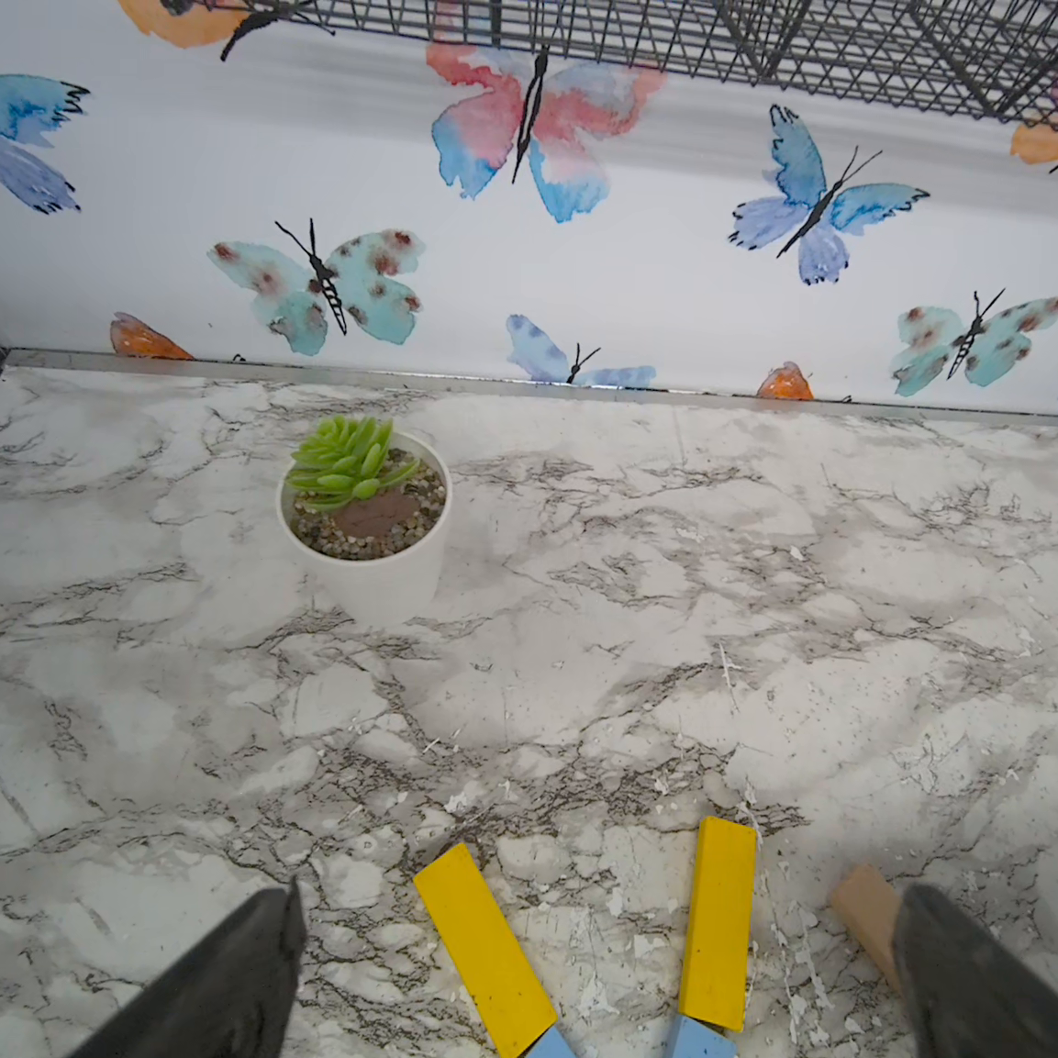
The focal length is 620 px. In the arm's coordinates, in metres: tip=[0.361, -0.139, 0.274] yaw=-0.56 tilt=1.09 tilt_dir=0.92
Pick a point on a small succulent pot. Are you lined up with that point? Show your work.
Small succulent pot: pixel (377, 579)
Where the gripper would land if lowered straight down: (498, 985)
Gap right in the picture: about -0.081 m
Gap up in the picture: about 0.169 m
Picture right, in the arm's axes = (cos(yaw), sin(yaw)) = (cos(-0.56), sin(-0.56)) = (0.847, -0.531)
Picture up, in the arm's axes = (-sin(yaw), cos(yaw)) = (0.531, 0.847)
Move = gap right * picture right + gap up * picture up = -0.081 * (0.847, -0.531) + 0.169 * (0.531, 0.847) = (0.021, 0.186) m
Target = tip + move = (0.361, -0.139) + (0.021, 0.186) = (0.382, 0.047) m
Length of the move = sqrt(0.021^2 + 0.186^2) = 0.187 m
Lined up (within 0.02 m)? 0.187 >= 0.02, so no
